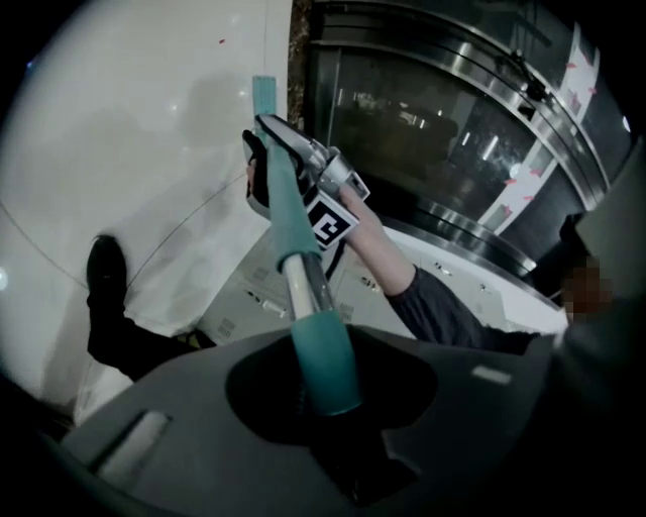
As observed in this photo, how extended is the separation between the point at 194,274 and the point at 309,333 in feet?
1.990

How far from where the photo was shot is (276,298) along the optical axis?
622 millimetres

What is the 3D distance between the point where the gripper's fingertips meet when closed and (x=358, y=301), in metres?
0.593

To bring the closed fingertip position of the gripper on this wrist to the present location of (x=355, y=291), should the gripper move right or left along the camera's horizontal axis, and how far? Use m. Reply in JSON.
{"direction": "right", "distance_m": 0.137}

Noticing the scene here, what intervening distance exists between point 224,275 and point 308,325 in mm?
697

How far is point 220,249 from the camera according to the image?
555 mm

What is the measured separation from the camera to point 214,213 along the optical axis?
18.86 inches

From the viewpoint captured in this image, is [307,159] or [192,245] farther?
[192,245]

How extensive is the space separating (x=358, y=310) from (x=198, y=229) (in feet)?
2.309

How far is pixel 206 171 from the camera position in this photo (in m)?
0.386

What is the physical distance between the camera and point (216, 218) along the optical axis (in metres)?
0.493

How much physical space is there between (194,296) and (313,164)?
626mm

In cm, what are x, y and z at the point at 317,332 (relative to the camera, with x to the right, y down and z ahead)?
(-0.4, 3.7, 7.0)

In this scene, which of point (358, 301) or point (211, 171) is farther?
point (358, 301)

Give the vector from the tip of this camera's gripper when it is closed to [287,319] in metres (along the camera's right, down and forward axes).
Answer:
(-0.158, 0.196, 0.468)

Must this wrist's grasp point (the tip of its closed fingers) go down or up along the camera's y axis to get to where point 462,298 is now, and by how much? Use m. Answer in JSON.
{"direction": "down", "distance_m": 0.187}

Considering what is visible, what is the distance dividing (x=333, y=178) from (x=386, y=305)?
0.642m

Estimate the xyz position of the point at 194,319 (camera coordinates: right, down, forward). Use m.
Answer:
(-0.529, 0.252, 0.482)

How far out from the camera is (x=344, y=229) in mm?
179

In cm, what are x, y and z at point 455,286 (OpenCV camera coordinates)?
(78.5, 17.1, 73.9)

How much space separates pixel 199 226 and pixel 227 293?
310 mm

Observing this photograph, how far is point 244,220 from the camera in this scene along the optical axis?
643 millimetres

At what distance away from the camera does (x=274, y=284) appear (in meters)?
0.656

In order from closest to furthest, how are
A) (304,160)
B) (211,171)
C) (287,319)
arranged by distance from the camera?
(304,160) → (211,171) → (287,319)

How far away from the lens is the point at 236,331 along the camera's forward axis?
514 mm

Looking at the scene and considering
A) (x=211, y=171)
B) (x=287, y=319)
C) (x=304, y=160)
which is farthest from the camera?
(x=287, y=319)

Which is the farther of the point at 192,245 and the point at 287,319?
the point at 287,319
